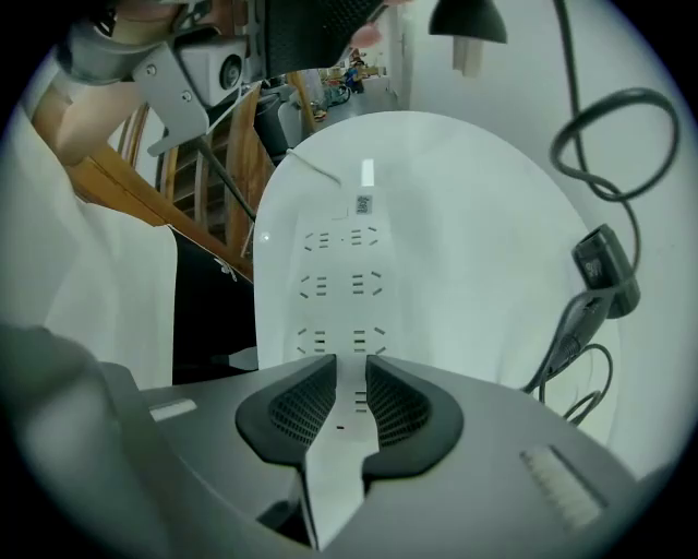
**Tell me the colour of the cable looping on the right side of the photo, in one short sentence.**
The cable is black.

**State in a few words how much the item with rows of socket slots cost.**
Can't tell its price from the photo.

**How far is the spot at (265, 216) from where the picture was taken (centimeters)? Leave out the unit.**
19.3

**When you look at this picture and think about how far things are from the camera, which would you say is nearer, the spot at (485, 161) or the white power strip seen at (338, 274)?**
white power strip seen at (338, 274)

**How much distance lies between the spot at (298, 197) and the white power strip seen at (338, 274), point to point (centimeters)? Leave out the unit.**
13.4

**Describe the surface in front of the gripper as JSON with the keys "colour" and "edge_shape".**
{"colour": "white", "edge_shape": "rounded"}

